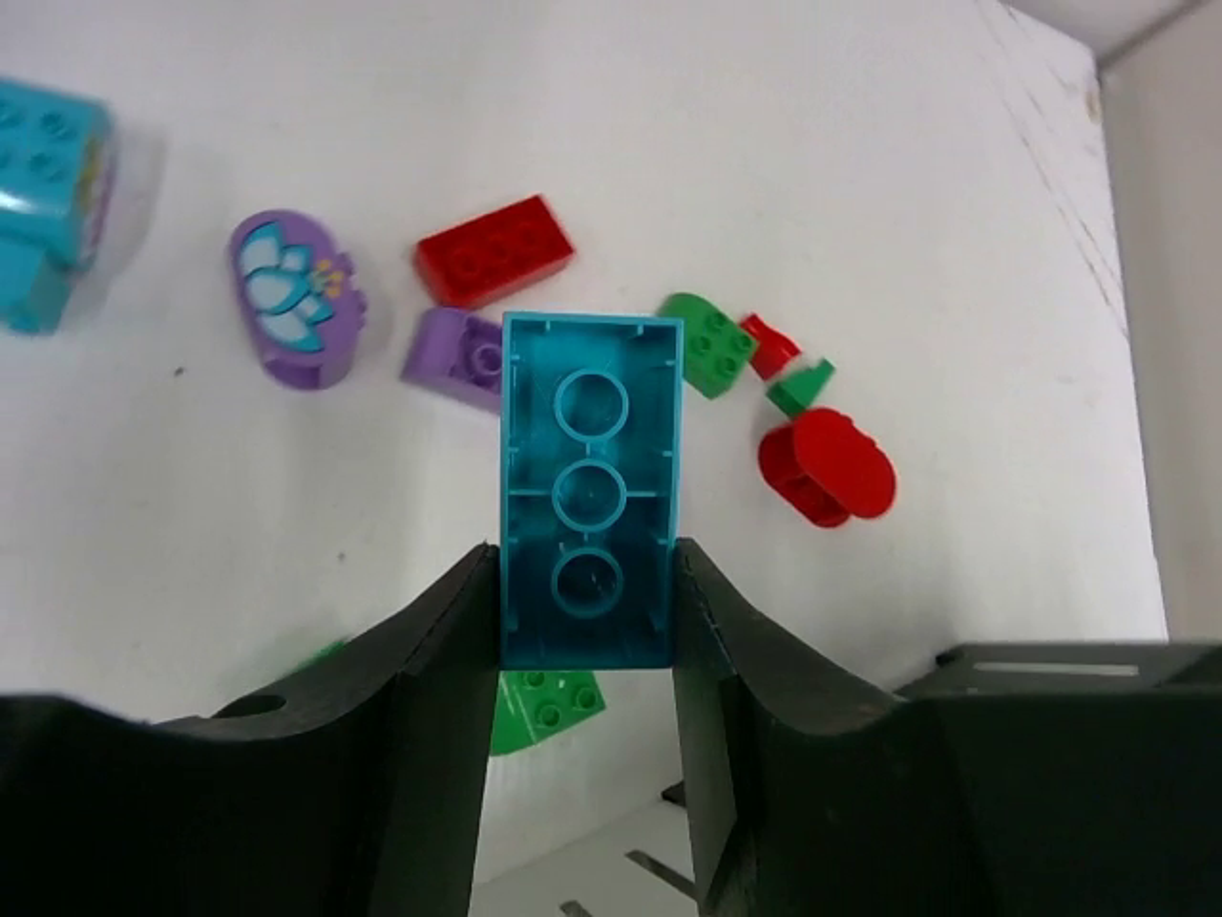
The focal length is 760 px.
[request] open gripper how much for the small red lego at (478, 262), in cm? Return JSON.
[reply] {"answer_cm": 3.6}
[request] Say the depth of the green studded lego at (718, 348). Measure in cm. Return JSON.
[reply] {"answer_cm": 35.8}
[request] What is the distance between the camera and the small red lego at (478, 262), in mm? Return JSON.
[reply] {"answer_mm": 317}
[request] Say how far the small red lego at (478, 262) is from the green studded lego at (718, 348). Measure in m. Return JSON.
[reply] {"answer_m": 0.118}
